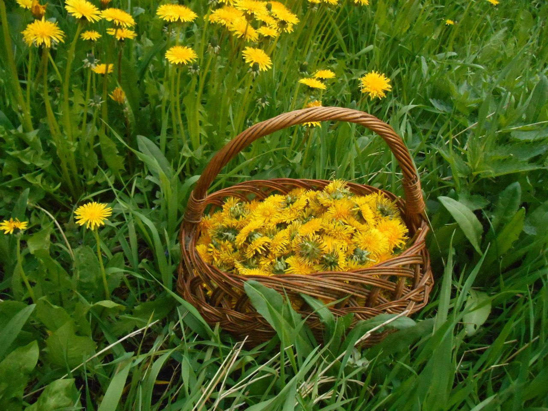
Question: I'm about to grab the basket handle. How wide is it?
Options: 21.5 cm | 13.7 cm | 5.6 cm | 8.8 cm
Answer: 21.5 cm

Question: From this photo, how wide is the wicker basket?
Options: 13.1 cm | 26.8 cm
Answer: 26.8 cm

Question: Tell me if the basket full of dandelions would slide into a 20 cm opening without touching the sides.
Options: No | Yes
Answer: No

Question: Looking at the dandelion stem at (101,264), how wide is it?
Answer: 0.4 cm

